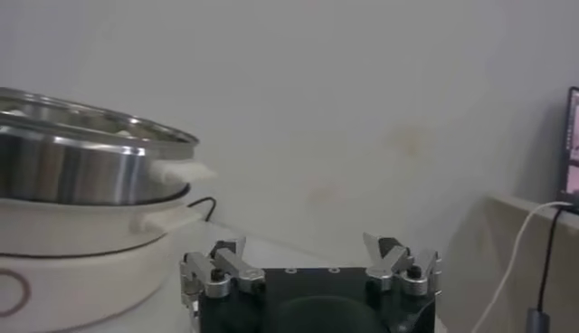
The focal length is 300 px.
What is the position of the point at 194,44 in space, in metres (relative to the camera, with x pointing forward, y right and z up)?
(0.666, -0.218, 0.279)

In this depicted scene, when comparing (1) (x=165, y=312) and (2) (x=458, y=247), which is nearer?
(1) (x=165, y=312)

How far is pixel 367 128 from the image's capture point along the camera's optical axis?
0.66m

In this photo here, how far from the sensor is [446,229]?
671 mm

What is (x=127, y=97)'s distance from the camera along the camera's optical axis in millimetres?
690

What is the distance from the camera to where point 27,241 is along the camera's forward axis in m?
0.28

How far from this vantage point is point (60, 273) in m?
0.29

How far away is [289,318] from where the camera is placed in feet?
0.42

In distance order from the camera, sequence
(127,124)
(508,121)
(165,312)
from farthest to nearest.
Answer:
(508,121) > (127,124) > (165,312)

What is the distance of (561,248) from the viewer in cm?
48.8

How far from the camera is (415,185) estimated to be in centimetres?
66.6

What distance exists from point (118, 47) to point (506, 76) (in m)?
0.85

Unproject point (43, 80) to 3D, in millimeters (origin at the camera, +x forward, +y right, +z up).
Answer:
(709, -594, 214)

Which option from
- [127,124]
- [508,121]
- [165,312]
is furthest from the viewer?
[508,121]

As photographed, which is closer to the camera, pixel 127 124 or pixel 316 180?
pixel 127 124

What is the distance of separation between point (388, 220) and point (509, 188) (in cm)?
26.8

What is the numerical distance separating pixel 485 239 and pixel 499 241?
0.03 meters

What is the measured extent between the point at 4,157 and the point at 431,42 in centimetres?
70.6

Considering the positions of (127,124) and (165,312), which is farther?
(127,124)

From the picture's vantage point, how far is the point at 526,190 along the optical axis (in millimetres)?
646

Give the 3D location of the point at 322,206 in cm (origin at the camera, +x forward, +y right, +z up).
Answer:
(69.2, 6.8, -8.4)

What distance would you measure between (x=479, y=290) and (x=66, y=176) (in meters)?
0.80

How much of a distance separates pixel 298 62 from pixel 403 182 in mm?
353
